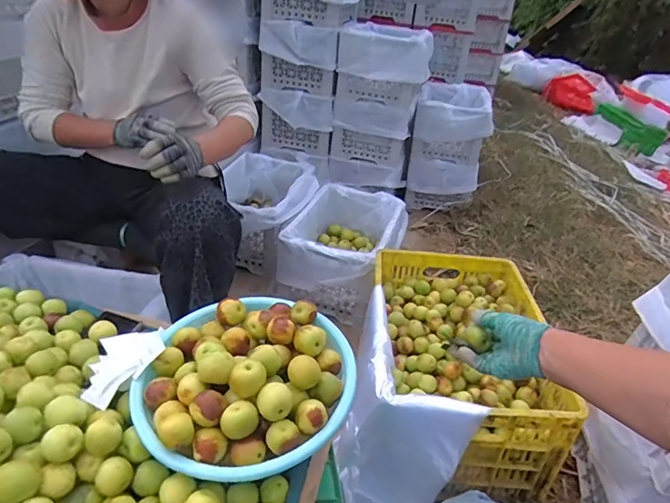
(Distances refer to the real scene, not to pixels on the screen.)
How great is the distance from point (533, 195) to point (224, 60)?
146.3 centimetres

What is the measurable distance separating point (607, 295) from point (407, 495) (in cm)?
109.8

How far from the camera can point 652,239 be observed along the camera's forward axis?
223.1 centimetres

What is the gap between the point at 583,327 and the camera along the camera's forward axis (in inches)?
52.89

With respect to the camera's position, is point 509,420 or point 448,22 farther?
point 448,22

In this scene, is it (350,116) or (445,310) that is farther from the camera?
(350,116)

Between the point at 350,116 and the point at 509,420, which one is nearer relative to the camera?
the point at 509,420

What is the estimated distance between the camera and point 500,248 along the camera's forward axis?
1685 millimetres

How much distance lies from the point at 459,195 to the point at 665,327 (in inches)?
48.39

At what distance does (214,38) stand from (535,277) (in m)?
1.200

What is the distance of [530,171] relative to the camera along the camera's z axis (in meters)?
2.280

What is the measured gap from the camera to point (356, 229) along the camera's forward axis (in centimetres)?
156.7

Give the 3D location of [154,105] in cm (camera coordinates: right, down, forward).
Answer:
(-41.6, -33.6, 105.7)

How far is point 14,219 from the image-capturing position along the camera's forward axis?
1.046 metres

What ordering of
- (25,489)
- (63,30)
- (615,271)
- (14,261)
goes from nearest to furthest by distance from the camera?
(25,489)
(63,30)
(14,261)
(615,271)

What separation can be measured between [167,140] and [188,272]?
244mm

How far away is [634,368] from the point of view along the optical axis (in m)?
0.425

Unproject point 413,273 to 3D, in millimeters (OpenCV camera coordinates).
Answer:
(206, 59, 1193)

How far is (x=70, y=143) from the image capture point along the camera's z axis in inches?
40.42

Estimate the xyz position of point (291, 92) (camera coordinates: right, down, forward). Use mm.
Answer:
(-153, -567, 1634)

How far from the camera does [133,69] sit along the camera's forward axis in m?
0.987

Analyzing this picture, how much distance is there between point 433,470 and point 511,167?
1.817 m

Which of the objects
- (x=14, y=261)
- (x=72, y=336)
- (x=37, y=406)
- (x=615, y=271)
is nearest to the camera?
(x=37, y=406)
